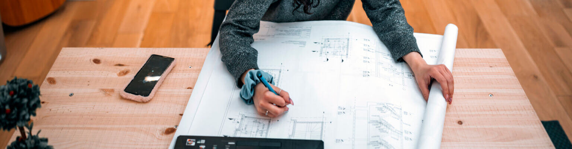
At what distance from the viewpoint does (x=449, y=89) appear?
719 millimetres

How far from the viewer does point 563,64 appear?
1706mm

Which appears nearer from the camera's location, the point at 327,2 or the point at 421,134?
the point at 421,134

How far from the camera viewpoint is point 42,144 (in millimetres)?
481

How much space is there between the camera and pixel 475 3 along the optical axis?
2.12m

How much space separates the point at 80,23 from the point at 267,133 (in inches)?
75.0

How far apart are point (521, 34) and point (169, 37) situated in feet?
6.29

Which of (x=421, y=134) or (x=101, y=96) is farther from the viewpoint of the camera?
(x=101, y=96)

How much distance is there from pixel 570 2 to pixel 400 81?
2.00 m

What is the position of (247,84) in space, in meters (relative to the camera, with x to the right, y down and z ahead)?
(-0.08, 0.02, 0.71)

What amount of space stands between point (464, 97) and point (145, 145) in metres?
0.65

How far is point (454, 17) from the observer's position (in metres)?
2.01

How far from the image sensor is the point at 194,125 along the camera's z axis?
674 millimetres

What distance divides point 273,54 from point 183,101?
0.78 ft

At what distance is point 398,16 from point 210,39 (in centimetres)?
124

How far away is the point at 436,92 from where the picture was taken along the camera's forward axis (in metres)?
0.72

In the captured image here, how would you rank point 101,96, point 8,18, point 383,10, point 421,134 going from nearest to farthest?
1. point 421,134
2. point 101,96
3. point 383,10
4. point 8,18

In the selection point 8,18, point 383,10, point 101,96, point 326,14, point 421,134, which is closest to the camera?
point 421,134

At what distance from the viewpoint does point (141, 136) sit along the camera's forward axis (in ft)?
2.21

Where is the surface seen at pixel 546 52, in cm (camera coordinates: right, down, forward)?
(131, -11, 177)

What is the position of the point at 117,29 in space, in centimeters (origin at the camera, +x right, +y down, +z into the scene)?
(-98, -26, 203)

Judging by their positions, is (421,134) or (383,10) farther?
(383,10)

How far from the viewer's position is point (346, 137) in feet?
2.09
